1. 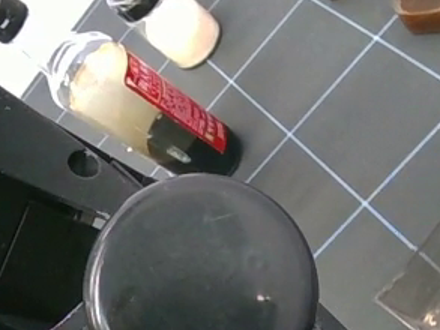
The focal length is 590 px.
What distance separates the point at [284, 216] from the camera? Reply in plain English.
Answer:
In camera coordinates, the point at [284, 216] has a depth of 0.104 m.
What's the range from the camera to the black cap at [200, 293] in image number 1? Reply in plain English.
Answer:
The estimated depth of the black cap at [200, 293] in image number 1 from the camera is 0.097 m.
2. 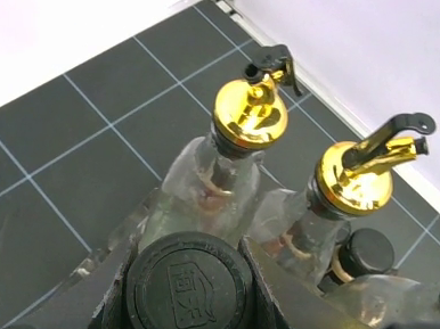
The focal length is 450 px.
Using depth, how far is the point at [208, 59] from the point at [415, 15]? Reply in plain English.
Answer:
Measured point to point, the point at [208, 59] and the point at [415, 15] are 0.243 m apart.
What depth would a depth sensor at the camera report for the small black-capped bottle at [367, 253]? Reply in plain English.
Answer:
The distance between the lens and the small black-capped bottle at [367, 253] is 0.371 m.
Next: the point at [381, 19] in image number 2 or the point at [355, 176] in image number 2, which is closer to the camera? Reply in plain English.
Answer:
Depth-wise, of the point at [381, 19] in image number 2 and the point at [355, 176] in image number 2, the nearer is the point at [355, 176] in image number 2.
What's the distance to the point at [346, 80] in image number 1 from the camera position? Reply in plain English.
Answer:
The distance from the camera to the point at [346, 80] in image number 1 is 0.509 m.
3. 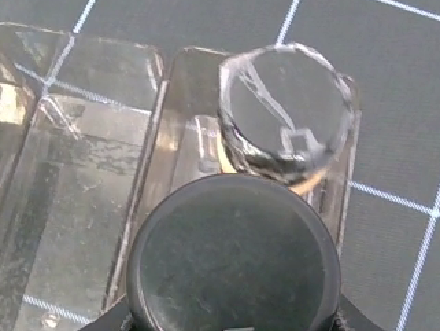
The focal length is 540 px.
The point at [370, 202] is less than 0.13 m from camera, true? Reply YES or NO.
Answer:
NO
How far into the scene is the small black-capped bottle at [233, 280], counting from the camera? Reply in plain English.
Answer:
The range from the camera to the small black-capped bottle at [233, 280] is 0.098 m.
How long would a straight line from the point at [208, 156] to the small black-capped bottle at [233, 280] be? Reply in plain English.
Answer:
The distance separating the point at [208, 156] and the small black-capped bottle at [233, 280] is roughly 0.175 m.
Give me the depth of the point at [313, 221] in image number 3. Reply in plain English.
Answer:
The distance from the camera to the point at [313, 221] in image number 3 is 0.104 m.
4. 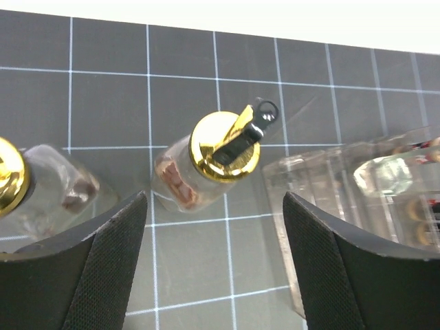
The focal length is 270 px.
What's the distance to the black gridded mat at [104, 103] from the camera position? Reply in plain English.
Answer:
The black gridded mat at [104, 103] has a depth from the camera of 0.372 m.
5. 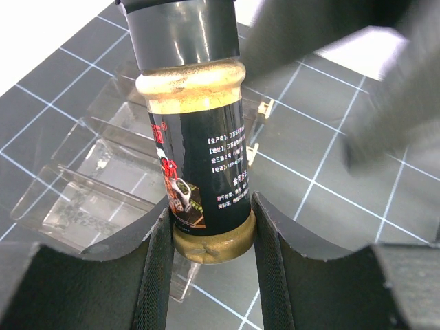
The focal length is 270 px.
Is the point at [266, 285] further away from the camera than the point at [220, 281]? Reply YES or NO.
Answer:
NO
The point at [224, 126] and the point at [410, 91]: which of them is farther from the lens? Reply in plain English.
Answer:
Between the point at [224, 126] and the point at [410, 91], the object deeper in the scene is the point at [224, 126].
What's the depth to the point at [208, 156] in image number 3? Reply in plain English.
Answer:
The camera sees the point at [208, 156] in image number 3 at a depth of 0.271 m.
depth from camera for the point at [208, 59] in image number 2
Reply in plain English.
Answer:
The estimated depth of the point at [208, 59] in image number 2 from the camera is 0.573 m.
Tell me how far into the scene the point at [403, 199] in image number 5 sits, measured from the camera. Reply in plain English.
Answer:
From the lens, the point at [403, 199] in image number 5 is about 0.389 m away.
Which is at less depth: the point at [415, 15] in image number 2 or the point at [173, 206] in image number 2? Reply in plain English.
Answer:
The point at [415, 15] in image number 2 and the point at [173, 206] in image number 2 differ in depth, and the closer of them is the point at [173, 206] in image number 2.
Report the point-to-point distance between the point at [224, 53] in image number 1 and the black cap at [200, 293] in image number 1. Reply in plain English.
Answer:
The point at [224, 53] in image number 1 and the black cap at [200, 293] in image number 1 are 0.538 m apart.
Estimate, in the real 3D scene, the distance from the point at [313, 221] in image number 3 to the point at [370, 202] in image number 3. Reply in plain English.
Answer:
The actual distance between the point at [313, 221] in image number 3 and the point at [370, 202] in image number 3 is close to 0.167 m.
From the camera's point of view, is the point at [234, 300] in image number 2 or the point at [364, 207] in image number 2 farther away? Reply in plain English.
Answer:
As for the point at [364, 207] in image number 2 and the point at [234, 300] in image number 2, the farther away is the point at [364, 207] in image number 2.
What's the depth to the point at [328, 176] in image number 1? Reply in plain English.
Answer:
Relative to the camera, the point at [328, 176] in image number 1 sits at a depth of 0.481 m.
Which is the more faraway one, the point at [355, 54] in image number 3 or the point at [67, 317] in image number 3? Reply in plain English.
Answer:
Of the two, the point at [355, 54] in image number 3 and the point at [67, 317] in image number 3, the farther is the point at [355, 54] in image number 3.
